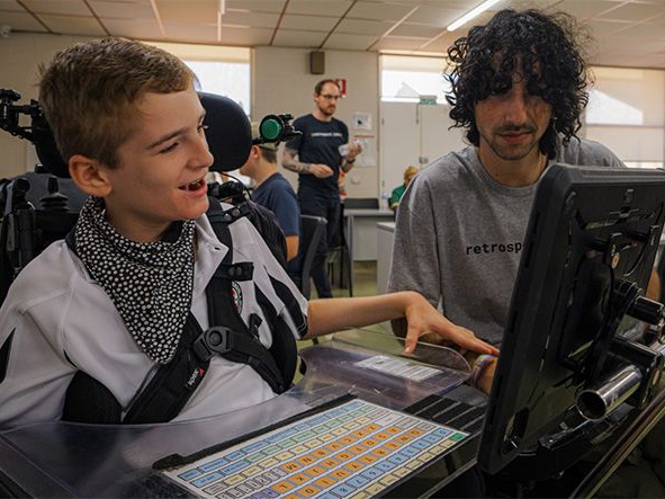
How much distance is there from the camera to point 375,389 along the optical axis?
86 cm

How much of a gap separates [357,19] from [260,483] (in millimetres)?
6249

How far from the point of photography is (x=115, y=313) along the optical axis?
83cm

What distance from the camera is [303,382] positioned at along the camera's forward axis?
0.90 m

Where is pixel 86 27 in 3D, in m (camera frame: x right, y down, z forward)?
(-2.71, -2.45, 6.63)

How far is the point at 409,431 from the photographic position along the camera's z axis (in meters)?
0.70

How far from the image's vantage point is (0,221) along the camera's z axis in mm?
1067

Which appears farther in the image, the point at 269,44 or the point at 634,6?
the point at 269,44

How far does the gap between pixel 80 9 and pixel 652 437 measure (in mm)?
6401

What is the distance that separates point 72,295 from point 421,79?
25.6 ft

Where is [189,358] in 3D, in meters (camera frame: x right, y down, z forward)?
(-0.21, 0.16, 0.87)

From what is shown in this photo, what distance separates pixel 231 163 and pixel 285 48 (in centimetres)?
684

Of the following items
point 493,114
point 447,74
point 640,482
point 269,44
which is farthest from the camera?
point 269,44

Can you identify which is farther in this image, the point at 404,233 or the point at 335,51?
the point at 335,51

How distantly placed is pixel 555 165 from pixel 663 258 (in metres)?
2.27

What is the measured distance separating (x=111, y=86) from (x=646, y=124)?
30.7 feet

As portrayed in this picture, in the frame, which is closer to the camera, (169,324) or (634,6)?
(169,324)

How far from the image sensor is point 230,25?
6.51 meters

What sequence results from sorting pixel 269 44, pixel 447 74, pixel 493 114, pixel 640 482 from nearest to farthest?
pixel 640 482
pixel 493 114
pixel 447 74
pixel 269 44

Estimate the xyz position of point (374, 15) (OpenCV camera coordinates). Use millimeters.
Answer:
(434, -2423, 6032)

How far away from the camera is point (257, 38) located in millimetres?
7095

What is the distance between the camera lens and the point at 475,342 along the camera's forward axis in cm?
103

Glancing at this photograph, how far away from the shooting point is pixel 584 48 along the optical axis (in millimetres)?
1434
